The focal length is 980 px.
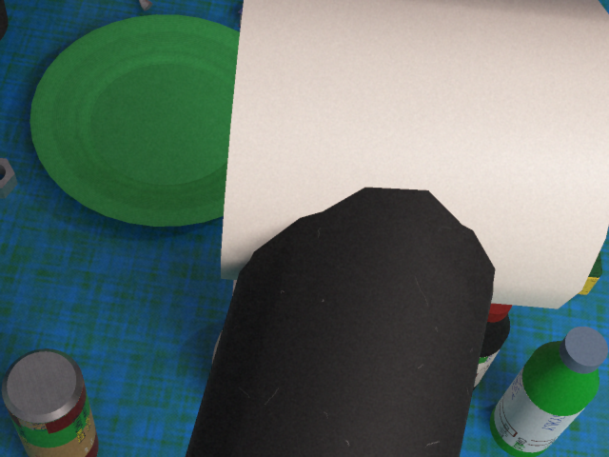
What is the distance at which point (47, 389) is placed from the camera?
64.9 cm

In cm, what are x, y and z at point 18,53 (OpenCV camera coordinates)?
(-28.1, -17.2, 96.6)

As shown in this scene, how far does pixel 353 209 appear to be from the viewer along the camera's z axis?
0.29 meters

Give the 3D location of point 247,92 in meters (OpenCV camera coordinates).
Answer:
(-0.017, -0.040, 0.291)

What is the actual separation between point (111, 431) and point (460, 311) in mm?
537

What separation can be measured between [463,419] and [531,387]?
1.421 ft

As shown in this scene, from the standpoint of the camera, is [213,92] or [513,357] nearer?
[513,357]

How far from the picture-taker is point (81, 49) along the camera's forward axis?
3.136 feet

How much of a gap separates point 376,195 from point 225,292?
565 mm

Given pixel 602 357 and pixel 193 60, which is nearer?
pixel 602 357

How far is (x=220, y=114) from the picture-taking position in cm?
94.5

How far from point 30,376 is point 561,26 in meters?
0.46

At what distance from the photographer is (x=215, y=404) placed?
294 mm

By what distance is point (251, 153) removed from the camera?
29.2cm

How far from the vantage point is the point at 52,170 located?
87.8 cm

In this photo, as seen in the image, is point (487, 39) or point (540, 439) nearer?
point (487, 39)

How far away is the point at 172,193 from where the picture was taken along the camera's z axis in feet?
2.91

